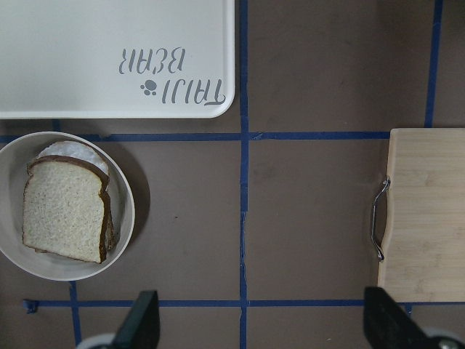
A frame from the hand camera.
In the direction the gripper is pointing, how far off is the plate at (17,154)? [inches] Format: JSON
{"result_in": 11.0}
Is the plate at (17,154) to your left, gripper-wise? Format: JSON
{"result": true}
